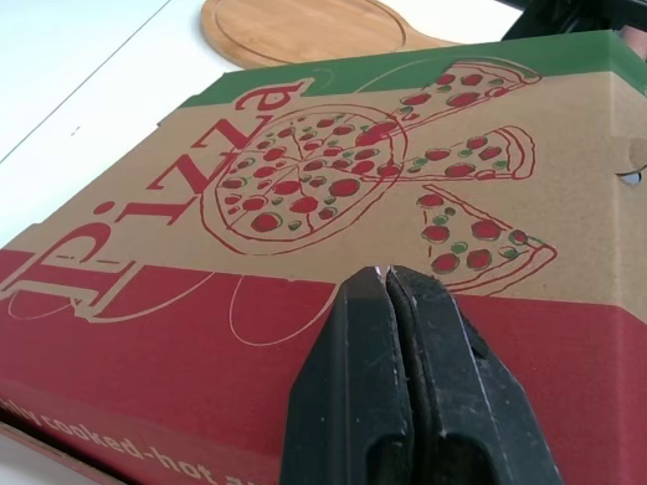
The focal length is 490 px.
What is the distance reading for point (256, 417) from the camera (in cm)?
10.2

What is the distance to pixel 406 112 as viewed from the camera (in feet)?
0.633

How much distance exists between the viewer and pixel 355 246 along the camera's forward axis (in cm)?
13.6

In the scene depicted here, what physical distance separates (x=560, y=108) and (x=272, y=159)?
106mm

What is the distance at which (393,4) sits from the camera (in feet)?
1.815

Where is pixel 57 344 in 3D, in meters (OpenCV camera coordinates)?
(-0.074, 0.028, 0.139)

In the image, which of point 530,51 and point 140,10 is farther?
point 140,10

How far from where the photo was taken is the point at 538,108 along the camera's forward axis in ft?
0.543

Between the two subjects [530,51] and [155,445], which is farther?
[530,51]

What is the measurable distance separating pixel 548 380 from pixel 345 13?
19.12 inches

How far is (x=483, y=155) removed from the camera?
0.503ft

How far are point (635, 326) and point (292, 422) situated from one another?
7.3 centimetres

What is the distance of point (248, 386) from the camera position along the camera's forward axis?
10.9cm

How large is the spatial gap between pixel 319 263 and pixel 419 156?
5.6 centimetres

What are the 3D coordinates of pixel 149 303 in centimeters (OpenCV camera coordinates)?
(-5.0, 1.8, 14.2)

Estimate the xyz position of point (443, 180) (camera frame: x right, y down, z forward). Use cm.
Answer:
(3.7, -1.9, 14.9)

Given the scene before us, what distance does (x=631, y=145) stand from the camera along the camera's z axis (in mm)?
135

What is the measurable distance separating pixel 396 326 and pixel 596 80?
144mm

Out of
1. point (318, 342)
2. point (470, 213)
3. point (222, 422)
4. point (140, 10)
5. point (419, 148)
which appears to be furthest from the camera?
point (140, 10)

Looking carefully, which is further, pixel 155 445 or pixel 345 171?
pixel 345 171

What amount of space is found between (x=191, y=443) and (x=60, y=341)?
0.059m

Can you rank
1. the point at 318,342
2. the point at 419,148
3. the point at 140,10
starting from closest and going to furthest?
the point at 318,342
the point at 419,148
the point at 140,10

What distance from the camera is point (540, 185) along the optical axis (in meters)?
0.133
